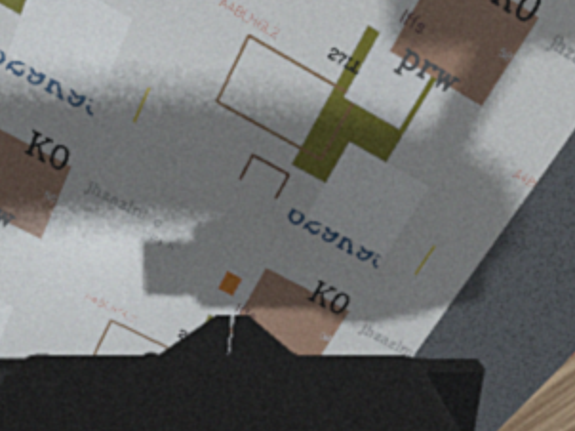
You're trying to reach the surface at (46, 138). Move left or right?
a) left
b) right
a
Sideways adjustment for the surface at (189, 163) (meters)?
left: 0.018m
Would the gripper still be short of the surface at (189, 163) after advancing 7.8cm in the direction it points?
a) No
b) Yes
a
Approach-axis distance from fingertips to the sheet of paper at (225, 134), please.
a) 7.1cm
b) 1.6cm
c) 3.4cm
c
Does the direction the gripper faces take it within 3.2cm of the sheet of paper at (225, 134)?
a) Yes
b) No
b
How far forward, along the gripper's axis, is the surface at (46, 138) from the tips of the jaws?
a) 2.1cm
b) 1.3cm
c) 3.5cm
c
